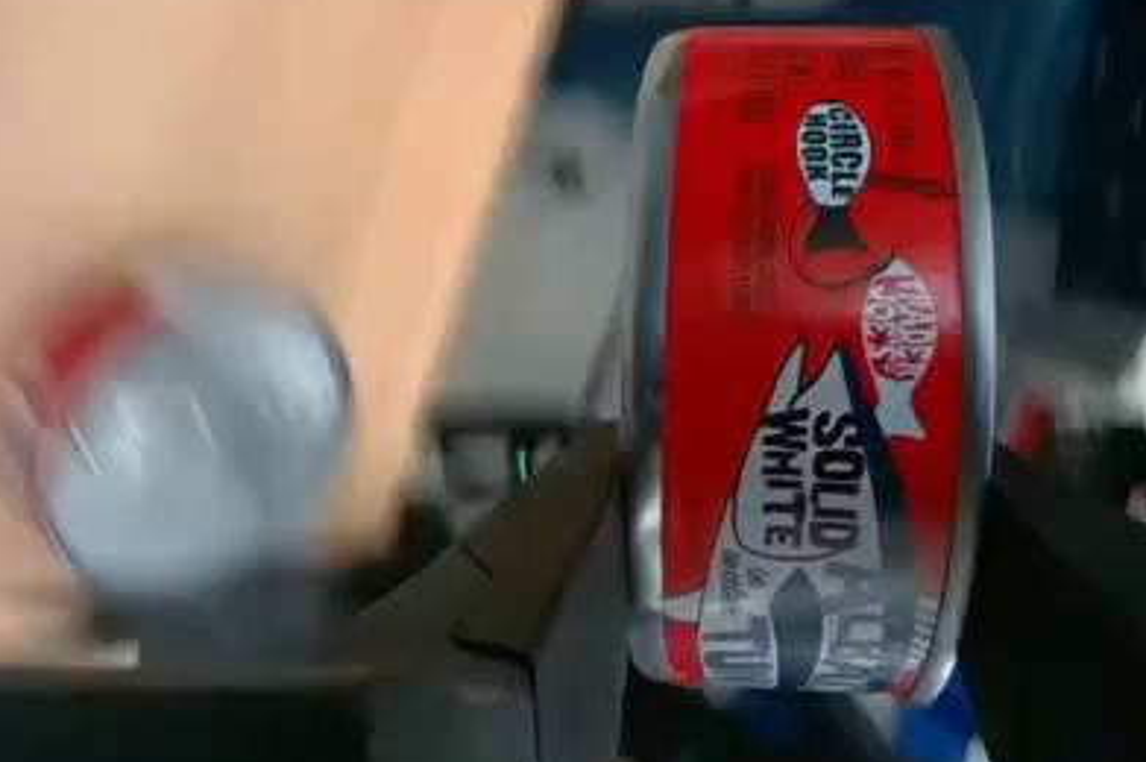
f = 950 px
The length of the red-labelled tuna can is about 68 millimetres.
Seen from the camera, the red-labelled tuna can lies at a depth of 85 millimetres.
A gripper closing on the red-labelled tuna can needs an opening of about 33 millimetres.
